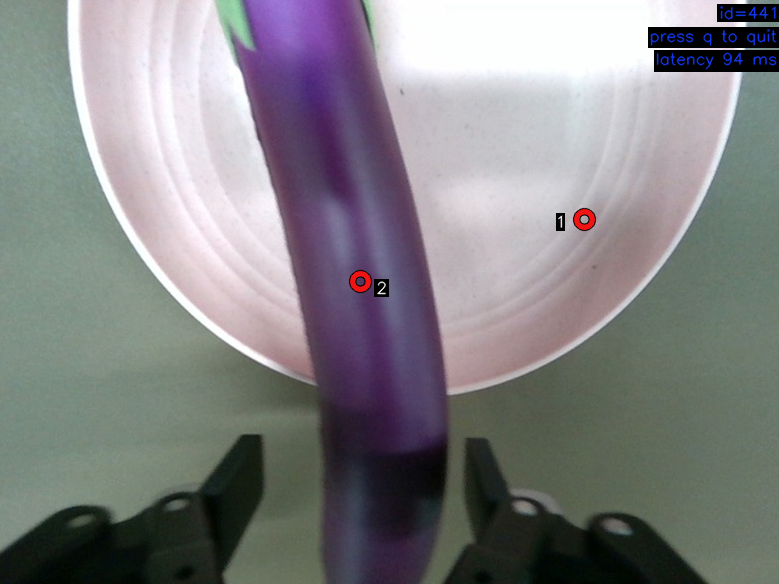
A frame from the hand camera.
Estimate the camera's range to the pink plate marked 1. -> It's about 17.6 centimetres away.
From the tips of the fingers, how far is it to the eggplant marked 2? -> Approximately 7.5 centimetres.
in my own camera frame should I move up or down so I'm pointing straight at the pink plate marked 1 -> Nudge it up.
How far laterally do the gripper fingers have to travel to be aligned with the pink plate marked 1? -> I'd say 8.2 centimetres to the right.
